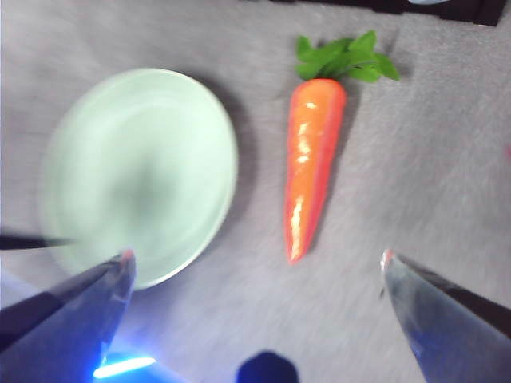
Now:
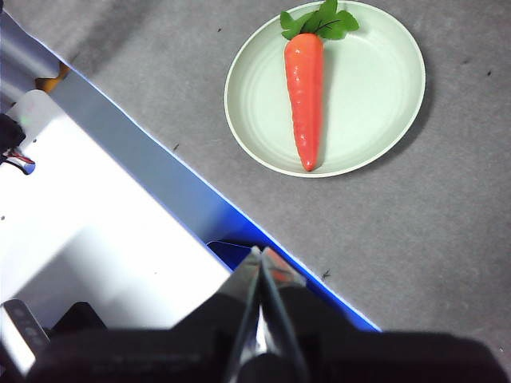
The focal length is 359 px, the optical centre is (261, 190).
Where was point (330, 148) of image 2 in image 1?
[170, 236]
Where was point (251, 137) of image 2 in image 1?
[88, 250]
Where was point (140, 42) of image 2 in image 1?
out of view
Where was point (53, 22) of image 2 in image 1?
out of view
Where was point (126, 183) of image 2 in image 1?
out of view
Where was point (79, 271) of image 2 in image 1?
out of view
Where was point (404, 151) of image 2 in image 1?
[243, 216]
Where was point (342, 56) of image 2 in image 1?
[156, 127]
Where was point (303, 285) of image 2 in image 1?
on the gripper
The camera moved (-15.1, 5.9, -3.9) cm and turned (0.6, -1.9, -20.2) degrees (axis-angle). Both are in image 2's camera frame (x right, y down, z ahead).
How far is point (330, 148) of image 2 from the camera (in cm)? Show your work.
Match in image 1: (170, 236)
Lens distortion: small
Without the rotation = (170, 236) rotated by (-0.6, 1.9, 20.2) degrees = (171, 207)
Parallax in x = 171 - 330 = -159 px
Pixels from centre = 171 - 261 = -90 px
Depth = (focal length * move right - pixels from centre * move ahead) / parallax = (359 * (-15.1) - (-90) * (-3.9)) / (-159) = (-5420.9 - 351) / (-159) = -5771.9 / (-159) = 36.3 cm
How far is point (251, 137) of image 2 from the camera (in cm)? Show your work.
Match in image 1: (88, 250)
Lens distortion: small
Without the rotation = (88, 250) rotated by (-0.6, 1.9, 20.2) degrees = (92, 192)
Parallax in x = 92 - 251 = -159 px
Pixels from centre = 92 - 261 = -169 px
Depth = (focal length * move right - pixels from centre * move ahead) / parallax = (359 * (-15.1) - (-169) * (-3.9)) / (-159) = (-5420.9 - 659.1) / (-159) = -6080 / (-159) = 38.2 cm
